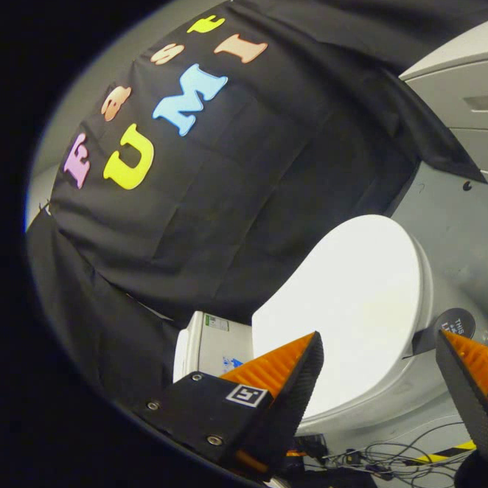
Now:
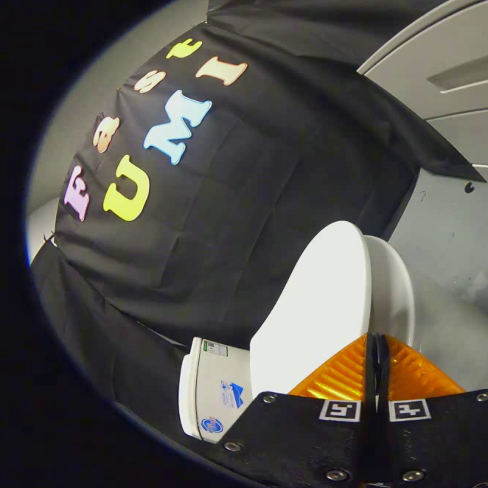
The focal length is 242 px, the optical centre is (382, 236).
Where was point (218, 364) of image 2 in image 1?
[220, 339]
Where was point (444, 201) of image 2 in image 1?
[441, 195]
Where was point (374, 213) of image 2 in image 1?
[373, 199]
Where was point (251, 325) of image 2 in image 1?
[248, 300]
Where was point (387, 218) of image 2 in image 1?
[385, 205]
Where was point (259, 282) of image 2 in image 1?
[254, 258]
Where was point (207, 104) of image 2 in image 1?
[223, 79]
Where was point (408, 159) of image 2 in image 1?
[411, 151]
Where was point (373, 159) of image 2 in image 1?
[378, 148]
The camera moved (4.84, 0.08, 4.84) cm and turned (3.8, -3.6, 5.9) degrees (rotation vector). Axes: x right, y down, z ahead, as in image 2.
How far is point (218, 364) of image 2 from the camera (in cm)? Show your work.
In image 1: (220, 339)
Lens distortion: too large to triangulate
Estimated depth ≈ 36.2 cm
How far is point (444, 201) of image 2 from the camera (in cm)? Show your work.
In image 1: (441, 195)
Lens distortion: too large to triangulate
Estimated depth ≈ 88.0 cm
